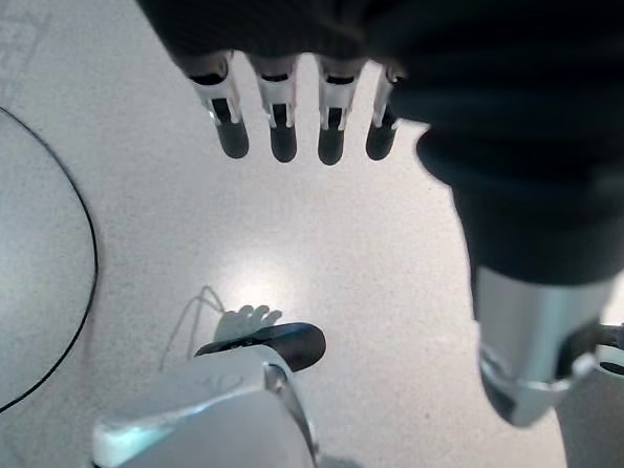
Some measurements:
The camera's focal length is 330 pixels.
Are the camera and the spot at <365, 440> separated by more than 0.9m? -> No.
